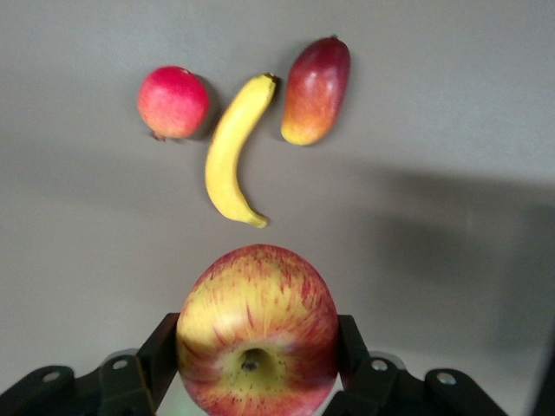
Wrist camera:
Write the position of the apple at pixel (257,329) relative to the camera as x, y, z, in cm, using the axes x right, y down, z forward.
(-0.9, 4.5, 12.9)
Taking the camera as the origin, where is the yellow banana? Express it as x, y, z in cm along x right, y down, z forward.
(-3.6, -12.4, 38.7)
